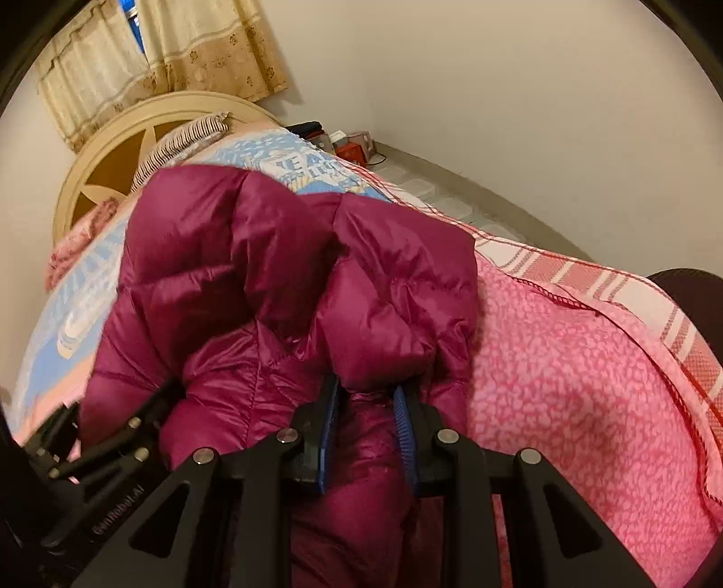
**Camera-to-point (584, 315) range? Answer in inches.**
4.7in

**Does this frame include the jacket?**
yes

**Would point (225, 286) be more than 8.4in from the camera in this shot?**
no

